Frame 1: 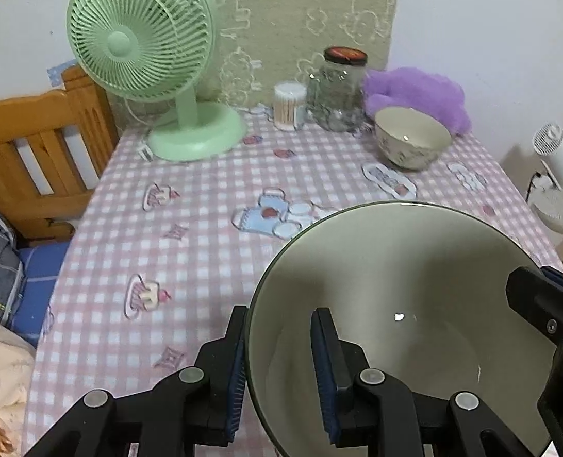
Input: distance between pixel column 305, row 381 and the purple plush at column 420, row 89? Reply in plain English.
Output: A straight line from pixel column 305, row 381 to the purple plush at column 420, row 89 would be 54.6cm long.
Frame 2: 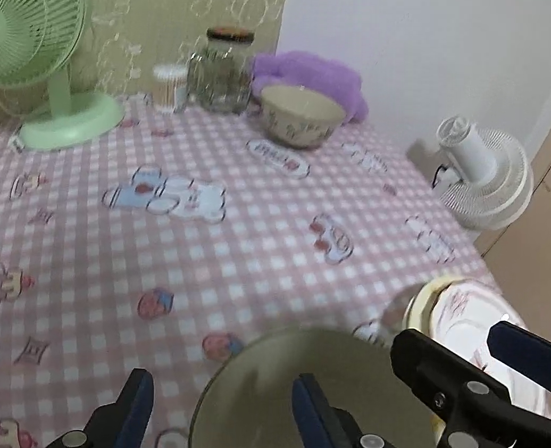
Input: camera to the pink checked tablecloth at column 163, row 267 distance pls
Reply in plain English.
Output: Along the camera's viewing axis, the pink checked tablecloth at column 163, row 267 is 27.5cm out.
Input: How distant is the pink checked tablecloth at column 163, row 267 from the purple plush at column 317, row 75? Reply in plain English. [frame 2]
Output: The real-world distance between the purple plush at column 317, row 75 and the pink checked tablecloth at column 163, row 267 is approximately 43.4cm.
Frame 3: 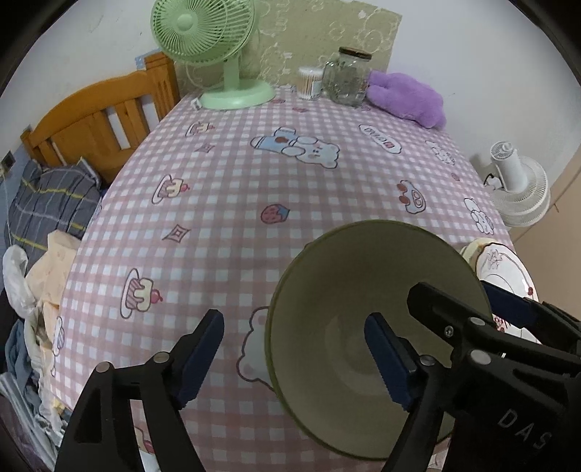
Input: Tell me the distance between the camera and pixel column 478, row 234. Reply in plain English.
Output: The distance between the camera and pixel column 478, row 234 comes out to 26.2cm.
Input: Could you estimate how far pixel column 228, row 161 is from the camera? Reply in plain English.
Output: Looking through the camera, pixel column 228, row 161 is about 28.2cm away.
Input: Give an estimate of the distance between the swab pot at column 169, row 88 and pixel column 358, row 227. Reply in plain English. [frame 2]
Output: The swab pot at column 169, row 88 and pixel column 358, row 227 are 34.0cm apart.
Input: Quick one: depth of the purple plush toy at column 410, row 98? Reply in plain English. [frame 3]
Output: Looking through the camera, the purple plush toy at column 410, row 98 is about 37.4cm away.
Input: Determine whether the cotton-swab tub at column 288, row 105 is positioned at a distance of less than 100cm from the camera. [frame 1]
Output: yes
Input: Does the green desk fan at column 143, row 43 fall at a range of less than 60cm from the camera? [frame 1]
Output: yes
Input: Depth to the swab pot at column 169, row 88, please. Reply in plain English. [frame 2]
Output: The picture puts the swab pot at column 169, row 88 at a depth of 45.7cm.
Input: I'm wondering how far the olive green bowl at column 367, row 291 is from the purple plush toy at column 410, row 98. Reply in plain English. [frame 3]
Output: The actual distance between the purple plush toy at column 410, row 98 and the olive green bowl at column 367, row 291 is close to 50.9cm.
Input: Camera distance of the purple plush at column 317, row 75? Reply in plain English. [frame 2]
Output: The purple plush at column 317, row 75 appears at a camera distance of 53.3cm.
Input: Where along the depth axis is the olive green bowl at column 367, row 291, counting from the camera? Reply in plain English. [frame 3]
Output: The distance from the camera to the olive green bowl at column 367, row 291 is 13.6cm.
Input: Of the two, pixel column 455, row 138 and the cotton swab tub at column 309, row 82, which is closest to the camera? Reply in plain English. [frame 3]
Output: Comparing pixel column 455, row 138 with the cotton swab tub at column 309, row 82, the nearer to the camera is the cotton swab tub at column 309, row 82.
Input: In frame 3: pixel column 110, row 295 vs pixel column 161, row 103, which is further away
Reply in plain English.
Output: In terms of distance to the camera, between pixel column 110, row 295 and pixel column 161, row 103 the larger belongs to pixel column 161, row 103.
